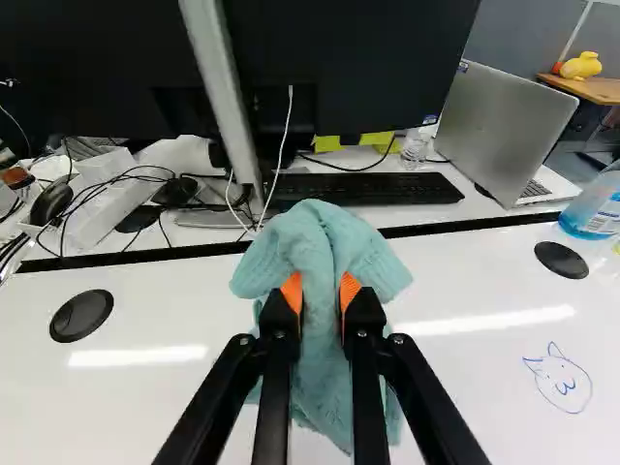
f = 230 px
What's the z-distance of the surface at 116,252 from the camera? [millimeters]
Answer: 427 mm
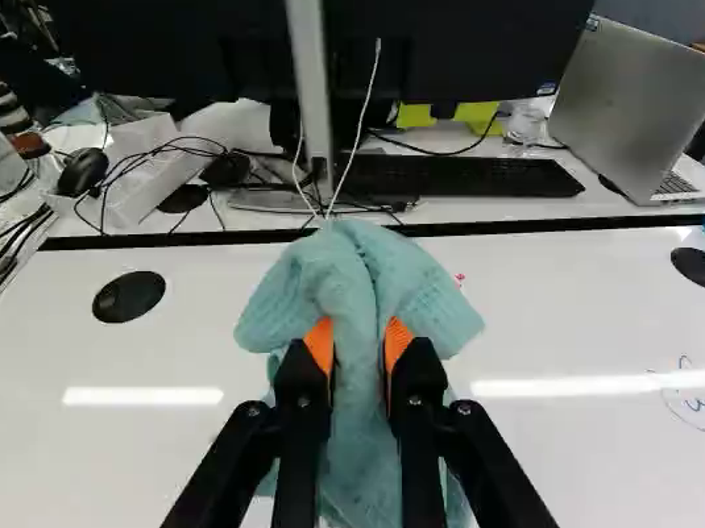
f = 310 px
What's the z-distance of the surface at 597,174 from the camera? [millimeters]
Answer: 625 mm
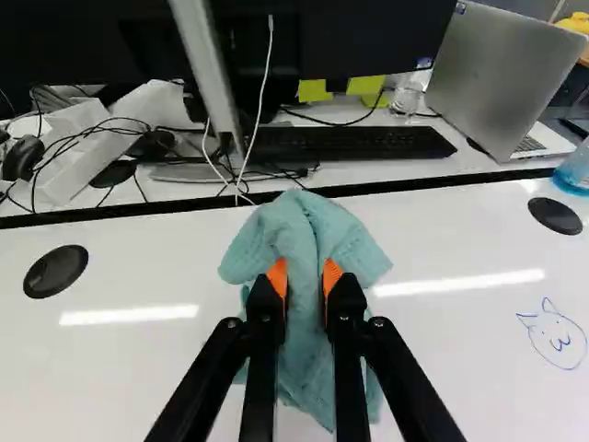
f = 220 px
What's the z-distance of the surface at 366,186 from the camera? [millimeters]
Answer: 432 mm
